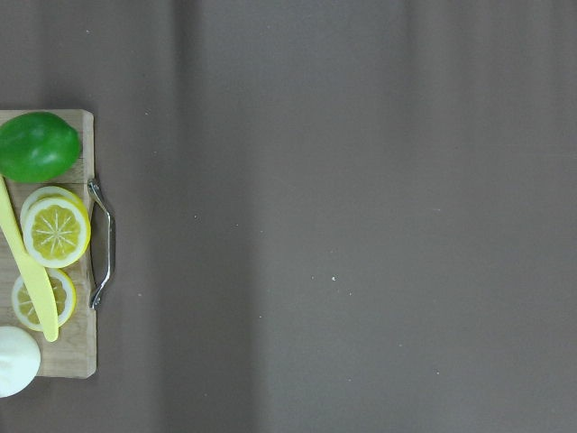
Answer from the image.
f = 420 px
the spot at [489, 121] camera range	14 inches
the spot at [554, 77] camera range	14 inches
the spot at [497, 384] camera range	14 inches
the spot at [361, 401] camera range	15 inches
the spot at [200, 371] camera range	15 inches
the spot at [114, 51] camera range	15 inches
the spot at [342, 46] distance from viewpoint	14 inches
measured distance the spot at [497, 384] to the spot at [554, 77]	11 inches
